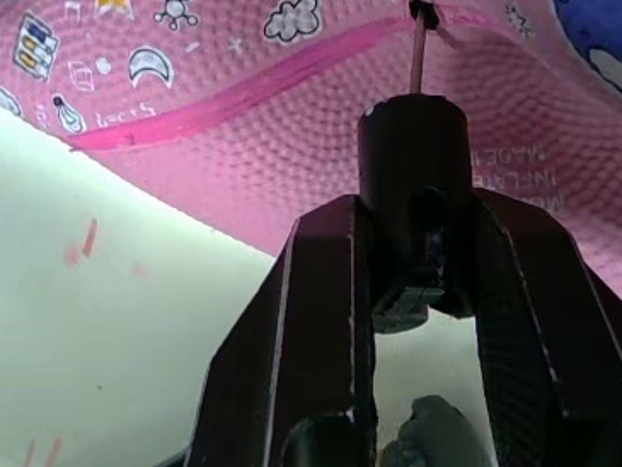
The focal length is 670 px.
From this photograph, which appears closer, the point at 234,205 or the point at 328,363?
the point at 328,363

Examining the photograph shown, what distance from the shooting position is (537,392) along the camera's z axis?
66 millimetres

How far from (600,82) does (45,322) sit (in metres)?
0.244

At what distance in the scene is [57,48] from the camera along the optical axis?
0.400 ft

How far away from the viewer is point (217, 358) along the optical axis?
70 mm

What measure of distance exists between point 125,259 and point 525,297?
20.0 cm

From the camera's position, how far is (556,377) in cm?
6.3

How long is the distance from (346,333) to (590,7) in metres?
0.041

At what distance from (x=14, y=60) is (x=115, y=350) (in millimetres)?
153

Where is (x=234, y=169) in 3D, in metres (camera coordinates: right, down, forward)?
(-0.015, -0.012, 0.130)

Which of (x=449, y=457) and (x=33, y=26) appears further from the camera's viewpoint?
(x=449, y=457)

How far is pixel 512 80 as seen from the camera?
0.366 ft

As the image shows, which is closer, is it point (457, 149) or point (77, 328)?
point (457, 149)

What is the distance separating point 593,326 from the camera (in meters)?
0.066

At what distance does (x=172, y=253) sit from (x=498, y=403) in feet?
0.574

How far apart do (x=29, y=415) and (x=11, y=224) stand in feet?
0.253

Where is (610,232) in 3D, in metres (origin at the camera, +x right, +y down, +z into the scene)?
(0.048, 0.000, 0.105)

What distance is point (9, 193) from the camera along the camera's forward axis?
26.7 centimetres

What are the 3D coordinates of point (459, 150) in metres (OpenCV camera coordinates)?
(0.021, -0.012, 0.095)

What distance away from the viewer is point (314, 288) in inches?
2.87

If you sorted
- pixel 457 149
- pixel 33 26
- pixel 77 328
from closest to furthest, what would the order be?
1. pixel 457 149
2. pixel 33 26
3. pixel 77 328

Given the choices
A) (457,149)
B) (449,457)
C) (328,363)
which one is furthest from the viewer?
(449,457)

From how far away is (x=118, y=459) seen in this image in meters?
0.266
